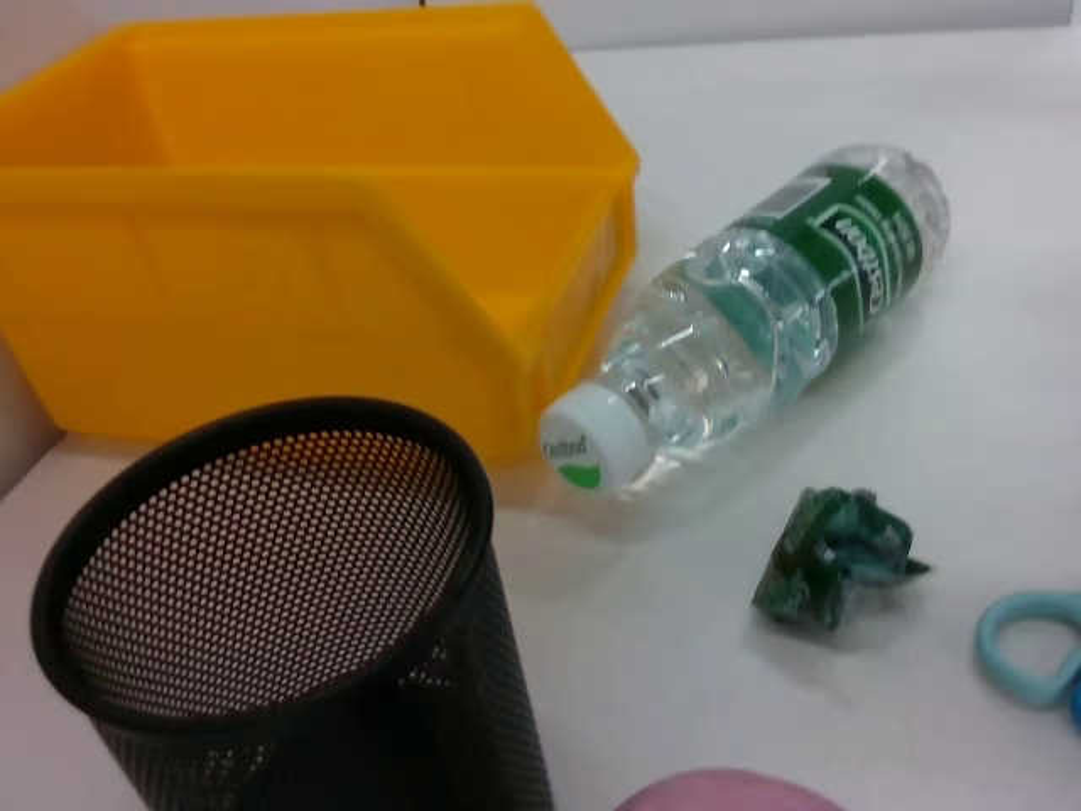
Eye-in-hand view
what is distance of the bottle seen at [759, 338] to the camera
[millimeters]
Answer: 319 mm
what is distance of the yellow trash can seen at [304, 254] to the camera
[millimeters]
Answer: 299 mm
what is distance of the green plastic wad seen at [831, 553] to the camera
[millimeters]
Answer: 266 mm
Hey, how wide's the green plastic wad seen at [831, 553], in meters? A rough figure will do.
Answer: 0.03 m
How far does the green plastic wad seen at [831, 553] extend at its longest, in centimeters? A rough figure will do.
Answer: 4 cm
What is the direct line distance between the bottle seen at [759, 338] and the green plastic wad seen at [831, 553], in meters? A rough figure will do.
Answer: 0.08 m
